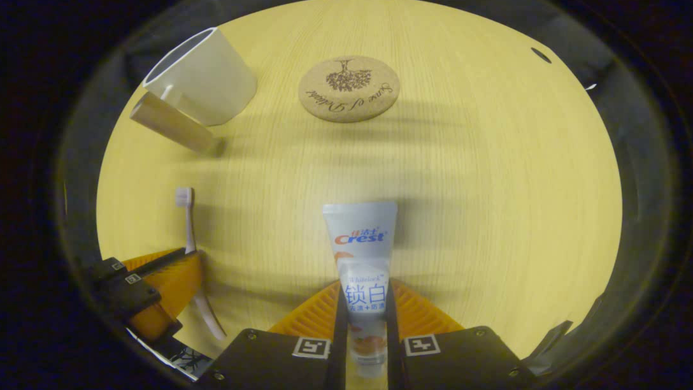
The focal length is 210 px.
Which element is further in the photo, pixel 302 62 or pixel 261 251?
pixel 302 62

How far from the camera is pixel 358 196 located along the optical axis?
138 mm

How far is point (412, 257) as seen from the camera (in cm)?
12.8

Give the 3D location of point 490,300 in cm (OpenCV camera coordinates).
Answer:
(11.2, 9.1, 11.5)

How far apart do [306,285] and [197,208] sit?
0.118m

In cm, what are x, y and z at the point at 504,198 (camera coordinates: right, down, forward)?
(12.2, 0.0, 13.0)

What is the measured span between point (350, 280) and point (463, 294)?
0.284 ft

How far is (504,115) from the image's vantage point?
5.66 inches

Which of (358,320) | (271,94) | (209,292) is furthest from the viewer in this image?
(271,94)

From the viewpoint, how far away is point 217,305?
13.0 centimetres

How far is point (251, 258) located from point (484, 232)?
0.172 metres

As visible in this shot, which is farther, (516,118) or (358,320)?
(516,118)

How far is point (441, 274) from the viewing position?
12.4 centimetres

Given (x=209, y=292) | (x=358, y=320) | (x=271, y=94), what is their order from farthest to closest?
(x=271, y=94) > (x=209, y=292) > (x=358, y=320)

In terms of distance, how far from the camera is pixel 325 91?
152 mm

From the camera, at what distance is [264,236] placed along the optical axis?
13.8 cm

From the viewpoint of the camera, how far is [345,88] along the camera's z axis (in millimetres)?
151

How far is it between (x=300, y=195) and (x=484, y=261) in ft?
0.472

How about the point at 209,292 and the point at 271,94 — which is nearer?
the point at 209,292

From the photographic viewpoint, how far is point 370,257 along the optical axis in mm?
116

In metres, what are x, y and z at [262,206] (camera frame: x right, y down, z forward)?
(-0.060, 0.008, 0.142)

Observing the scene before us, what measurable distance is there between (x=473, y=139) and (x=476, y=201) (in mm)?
58

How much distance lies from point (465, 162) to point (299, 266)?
0.147 meters
